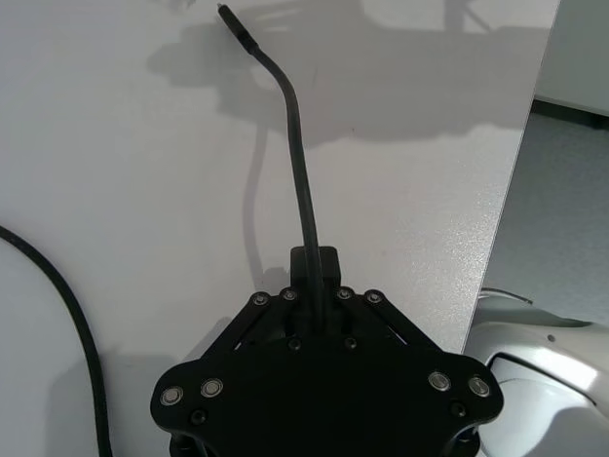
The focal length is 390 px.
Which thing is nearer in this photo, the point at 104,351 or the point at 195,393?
the point at 195,393

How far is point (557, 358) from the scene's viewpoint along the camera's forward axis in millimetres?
579

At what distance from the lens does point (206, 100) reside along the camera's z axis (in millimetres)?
206

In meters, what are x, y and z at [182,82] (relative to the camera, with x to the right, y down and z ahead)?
(-0.067, -0.080, 0.210)

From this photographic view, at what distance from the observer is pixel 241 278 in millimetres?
179

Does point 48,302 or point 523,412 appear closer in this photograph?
point 48,302

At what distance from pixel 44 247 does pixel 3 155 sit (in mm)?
61

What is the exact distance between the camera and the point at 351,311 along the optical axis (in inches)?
5.49

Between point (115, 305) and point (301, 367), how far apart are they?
0.374 feet

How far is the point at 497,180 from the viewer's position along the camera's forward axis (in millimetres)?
187

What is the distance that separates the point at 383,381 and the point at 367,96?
15.0cm

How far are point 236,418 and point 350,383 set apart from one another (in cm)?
3.0

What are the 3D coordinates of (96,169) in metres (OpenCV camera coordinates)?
(-0.108, -0.031, 0.198)

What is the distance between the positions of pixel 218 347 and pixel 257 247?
2.58 inches

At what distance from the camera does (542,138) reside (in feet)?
3.486

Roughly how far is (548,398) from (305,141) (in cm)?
56.2

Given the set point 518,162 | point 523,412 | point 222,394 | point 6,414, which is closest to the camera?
point 222,394

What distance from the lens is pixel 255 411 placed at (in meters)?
0.093

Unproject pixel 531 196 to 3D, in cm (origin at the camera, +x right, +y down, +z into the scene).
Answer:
(60.6, -8.6, 102.3)

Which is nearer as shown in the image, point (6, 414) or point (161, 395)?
point (161, 395)

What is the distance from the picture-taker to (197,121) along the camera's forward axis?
7.99 inches

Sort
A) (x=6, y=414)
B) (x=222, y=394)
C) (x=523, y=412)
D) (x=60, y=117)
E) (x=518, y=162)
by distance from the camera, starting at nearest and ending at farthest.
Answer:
(x=222, y=394)
(x=6, y=414)
(x=60, y=117)
(x=523, y=412)
(x=518, y=162)

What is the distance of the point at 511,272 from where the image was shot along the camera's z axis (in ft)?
3.193
